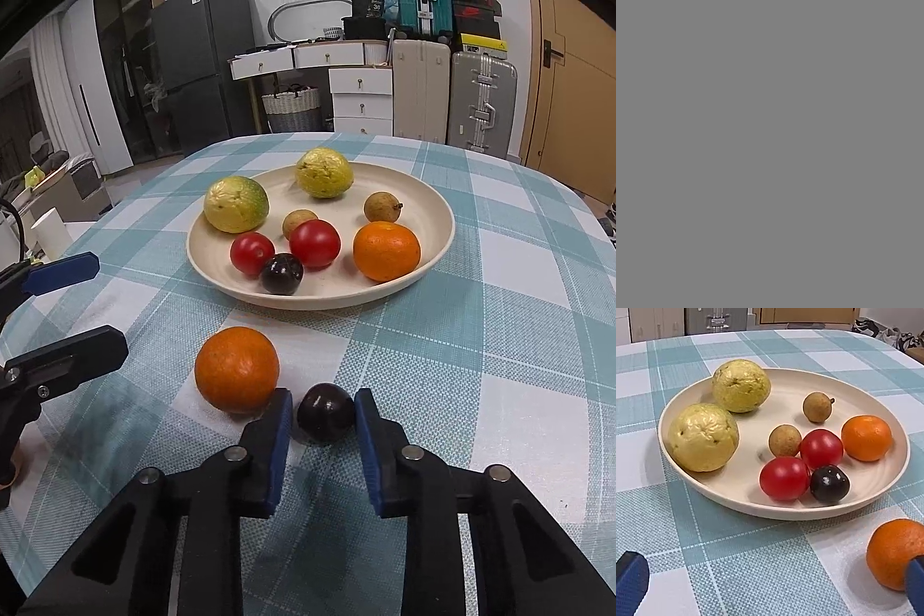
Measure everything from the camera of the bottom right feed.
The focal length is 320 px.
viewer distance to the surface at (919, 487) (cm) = 26.6
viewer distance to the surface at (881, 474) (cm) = 26.5
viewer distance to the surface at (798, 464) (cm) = 22.6
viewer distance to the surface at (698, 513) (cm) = 23.1
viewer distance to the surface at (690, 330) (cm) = 170.8
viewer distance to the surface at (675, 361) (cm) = 45.6
